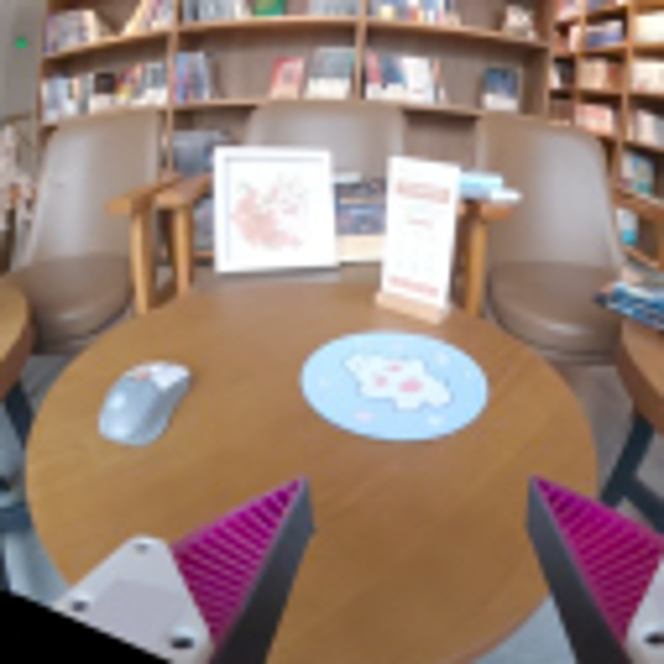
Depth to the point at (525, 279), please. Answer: 1.038 m
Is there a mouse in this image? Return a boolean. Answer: true
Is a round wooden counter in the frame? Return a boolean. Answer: true
